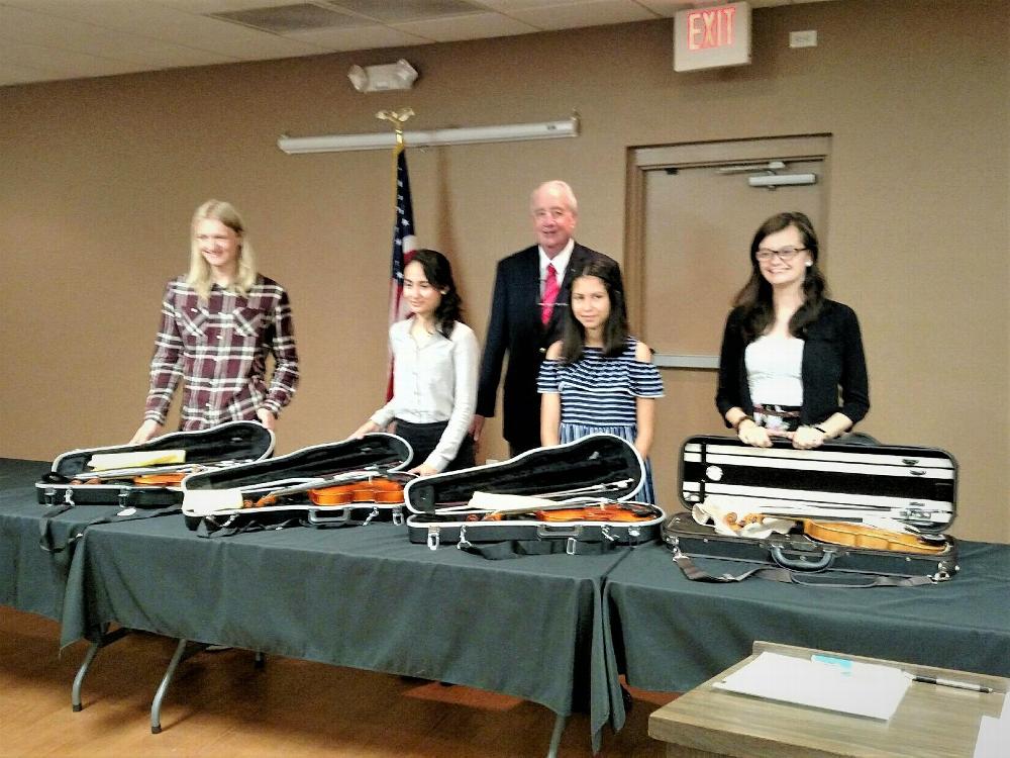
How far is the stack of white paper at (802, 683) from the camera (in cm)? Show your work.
Endpoints: (732, 673), (901, 702)
Actual size ≈ 22.7 cm
Size in pixels = √((901 − 732)² + (702 − 673)²) = 171 px
Focal length ≈ 990 px
Distance from the camera = focal length × actual size / size in pixels = 990 × 22.7 / 171 = 131.4 cm
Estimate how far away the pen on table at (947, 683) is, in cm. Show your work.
Endpoints: (912, 677), (993, 691)
Actual size ≈ 11.1 cm
Size in pixels = √((993 − 912)² + (691 − 677)²) = 82 px
Distance from the camera = focal length × actual size / size in pixels = 990 × 11.1 / 82 = 134.0 cm
